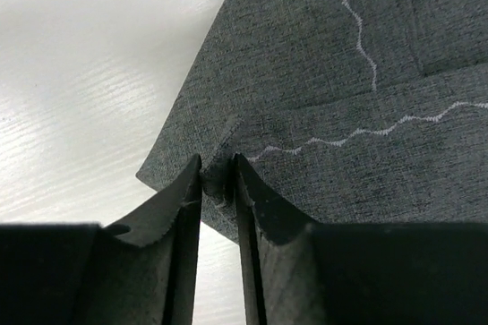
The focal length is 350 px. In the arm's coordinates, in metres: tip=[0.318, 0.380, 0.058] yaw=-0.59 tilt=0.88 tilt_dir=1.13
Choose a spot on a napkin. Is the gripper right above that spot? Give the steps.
Napkin: at (357, 8)
Spot straight below the gripper: (220, 162)
Offset right in the image ≈ 0.063 m
Offset up in the image ≈ 0.073 m
Image right, in the arm's axes = (cos(yaw), sin(yaw)) = (cos(-0.59), sin(-0.59)) = (0.831, -0.556)
Image up, in the arm's axes = (-sin(yaw), cos(yaw)) = (0.556, 0.831)
Move = offset right × image right + offset up × image up = 0.063 × (0.831, -0.556) + 0.073 × (0.556, 0.831) = (0.093, 0.026) m
Target = tip + move = (0.318, 0.380) + (0.093, 0.026) = (0.411, 0.406) m
Length of the move = √(0.093² + 0.026²) = 0.097 m
Lined up (within 0.02 m)? 0.097 ≥ 0.02, so no
